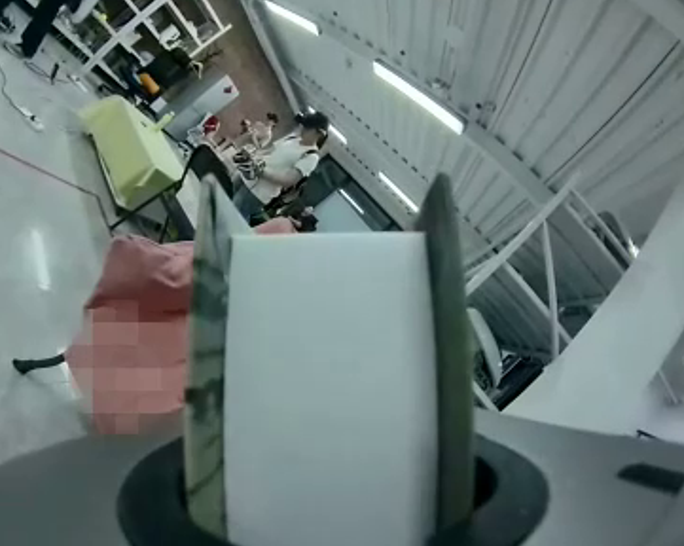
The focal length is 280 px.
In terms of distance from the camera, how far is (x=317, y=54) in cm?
379.2

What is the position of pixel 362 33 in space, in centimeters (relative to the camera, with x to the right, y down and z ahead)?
(27.2, -283.3, 274.6)

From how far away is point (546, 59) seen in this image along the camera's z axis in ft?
4.603

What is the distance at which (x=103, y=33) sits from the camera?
220.8 cm

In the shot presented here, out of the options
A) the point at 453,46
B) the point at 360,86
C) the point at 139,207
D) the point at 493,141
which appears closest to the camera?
the point at 139,207

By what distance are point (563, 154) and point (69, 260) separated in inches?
128.11

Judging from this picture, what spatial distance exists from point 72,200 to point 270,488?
6.176 ft

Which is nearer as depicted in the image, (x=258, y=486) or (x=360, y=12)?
(x=258, y=486)

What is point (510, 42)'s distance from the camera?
1.520 metres

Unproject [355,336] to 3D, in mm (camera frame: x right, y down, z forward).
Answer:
(4, 17, 75)

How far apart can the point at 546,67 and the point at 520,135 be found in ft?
2.448

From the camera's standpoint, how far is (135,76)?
100.46 inches

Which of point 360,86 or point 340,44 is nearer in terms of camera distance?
point 340,44

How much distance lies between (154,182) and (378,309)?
6.114 feet

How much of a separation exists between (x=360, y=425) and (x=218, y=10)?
523.2cm

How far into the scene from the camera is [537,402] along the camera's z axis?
838 millimetres

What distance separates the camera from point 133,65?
263.7 cm

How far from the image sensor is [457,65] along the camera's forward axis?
6.893 ft

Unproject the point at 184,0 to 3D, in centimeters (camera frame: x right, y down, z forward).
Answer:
(-214.7, -371.5, 262.8)

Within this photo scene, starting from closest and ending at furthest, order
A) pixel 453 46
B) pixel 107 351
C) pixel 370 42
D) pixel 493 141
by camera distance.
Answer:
pixel 107 351 < pixel 453 46 < pixel 493 141 < pixel 370 42

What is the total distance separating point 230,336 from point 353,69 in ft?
14.581

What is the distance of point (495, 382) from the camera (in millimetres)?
1166

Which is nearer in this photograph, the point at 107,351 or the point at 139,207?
the point at 107,351
